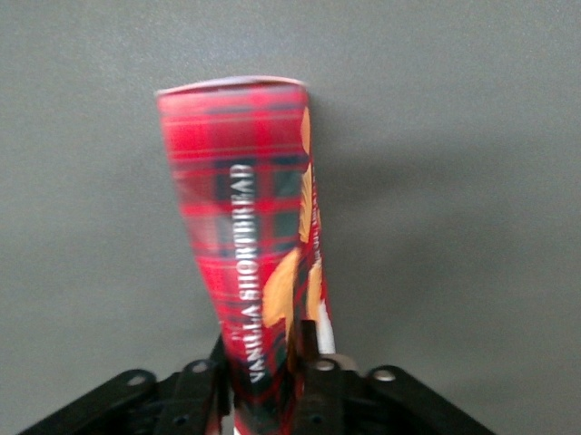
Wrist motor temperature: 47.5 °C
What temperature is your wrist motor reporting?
The wrist motor is reporting 47.5 °C.
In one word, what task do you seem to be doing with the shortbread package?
Grasping
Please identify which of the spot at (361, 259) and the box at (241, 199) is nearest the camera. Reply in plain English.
the box at (241, 199)
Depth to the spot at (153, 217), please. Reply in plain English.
Maybe 21 centimeters.
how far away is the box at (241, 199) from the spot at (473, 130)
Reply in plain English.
I get 16 centimeters.
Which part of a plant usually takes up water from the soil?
The roots
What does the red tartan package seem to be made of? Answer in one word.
Cardboard
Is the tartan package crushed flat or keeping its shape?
Keeping its shape
